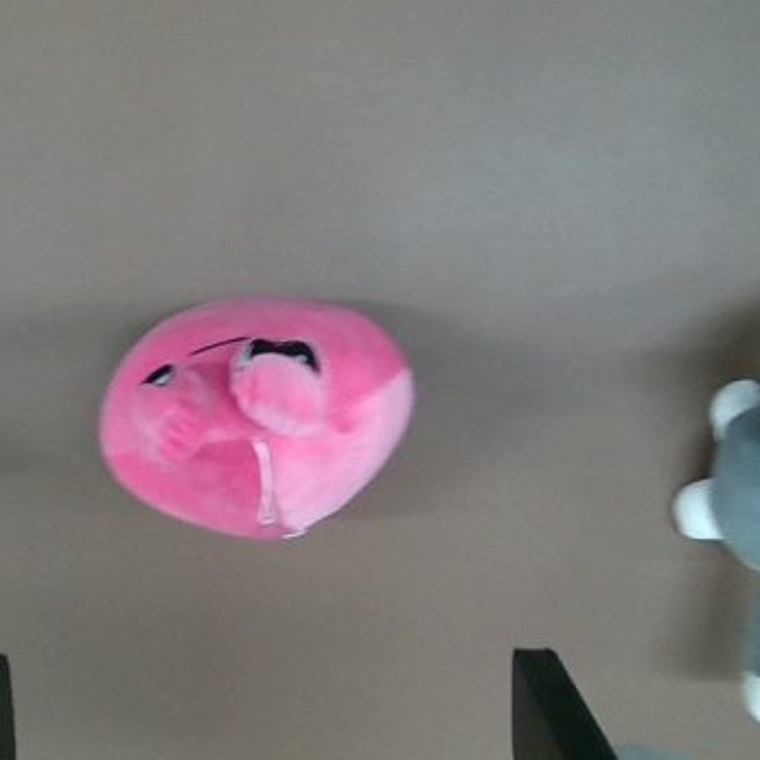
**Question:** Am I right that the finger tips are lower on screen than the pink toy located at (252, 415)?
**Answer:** yes

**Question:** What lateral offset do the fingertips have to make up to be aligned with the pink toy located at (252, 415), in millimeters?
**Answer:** 20 mm left

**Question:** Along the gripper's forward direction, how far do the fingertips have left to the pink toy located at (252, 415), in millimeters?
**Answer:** 270 mm

